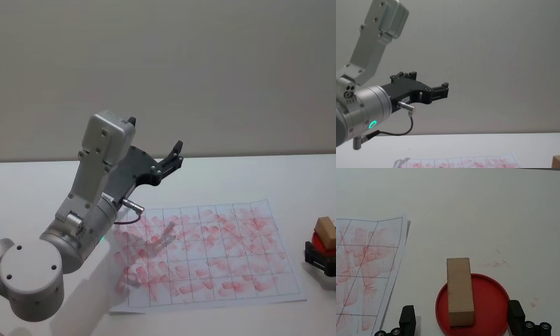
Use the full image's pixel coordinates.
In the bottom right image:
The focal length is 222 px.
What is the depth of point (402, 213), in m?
0.269
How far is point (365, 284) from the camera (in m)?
0.218
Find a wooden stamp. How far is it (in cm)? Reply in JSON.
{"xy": [460, 293], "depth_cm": 17.2}
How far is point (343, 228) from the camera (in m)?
0.256
